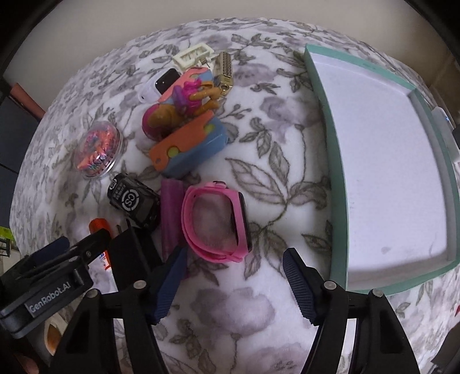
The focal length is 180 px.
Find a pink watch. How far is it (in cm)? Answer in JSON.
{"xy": [238, 246], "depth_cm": 11.8}
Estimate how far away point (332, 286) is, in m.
0.068
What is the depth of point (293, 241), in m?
0.132
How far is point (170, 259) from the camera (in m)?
0.095
